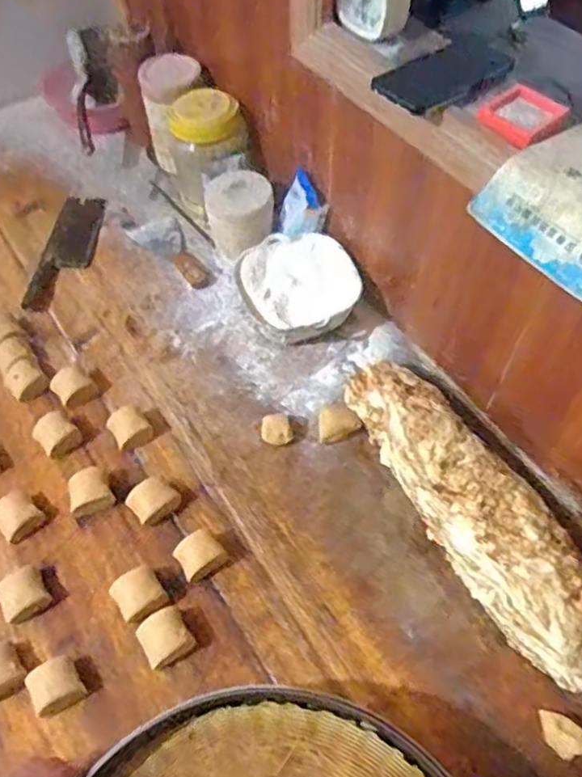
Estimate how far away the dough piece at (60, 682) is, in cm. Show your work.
Edges: (29, 698), (79, 673)
Physical size ≈ 6.5 cm
Size in the image = sqrt((79 - 29)^2 + (698 - 673)^2) = 56 px
Focal length ≈ 630 px
Distance = focal length * physical size / size in the image = 630 * 6.5 / 56 = 73.1 cm
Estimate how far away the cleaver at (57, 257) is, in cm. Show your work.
Edges: (91, 198), (43, 312)
Physical size ≈ 22.6 cm
Size in the image = sqrt((91 - 43)^2 + (312 - 198)^2) = 124 px
Distance = focal length * physical size / size in the image = 630 * 22.6 / 124 = 114.8 cm
